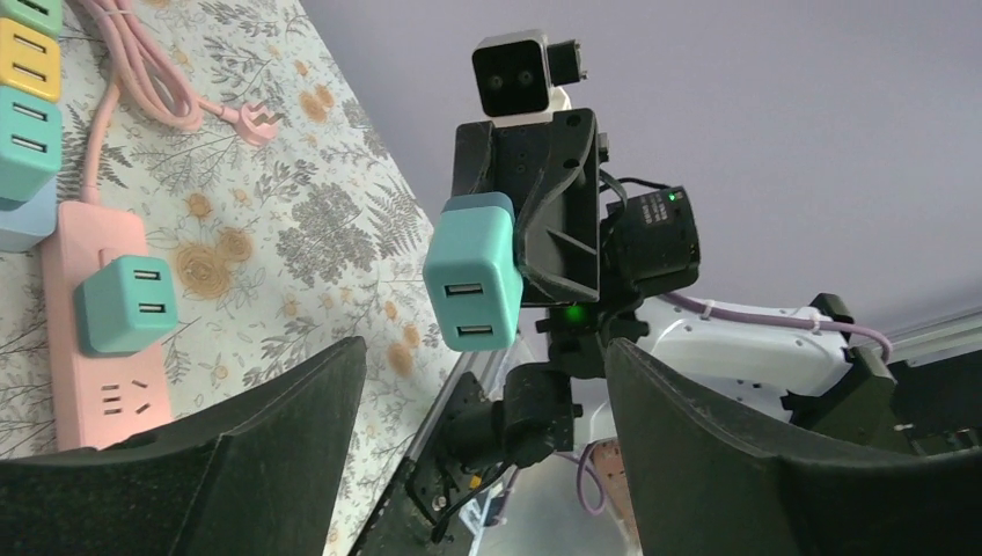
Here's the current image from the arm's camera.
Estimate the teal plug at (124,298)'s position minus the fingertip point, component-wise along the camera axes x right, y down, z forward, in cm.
(-17.6, -1.2, 8.9)
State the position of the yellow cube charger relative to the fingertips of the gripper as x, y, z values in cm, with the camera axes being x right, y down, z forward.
(-22.7, -13.4, 9.5)
